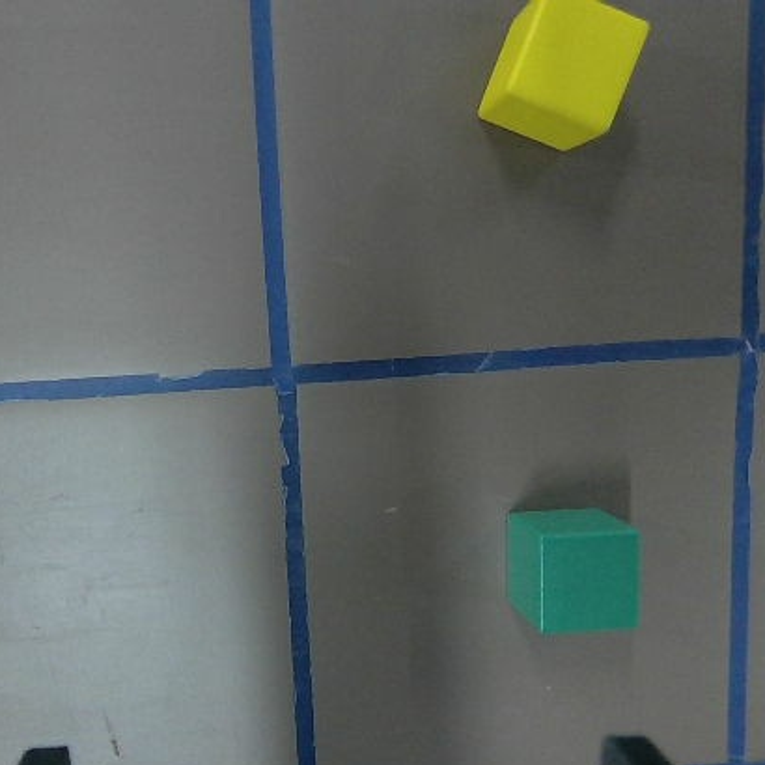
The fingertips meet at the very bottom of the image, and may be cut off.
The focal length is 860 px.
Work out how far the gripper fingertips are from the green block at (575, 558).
That's about 28.4 centimetres.

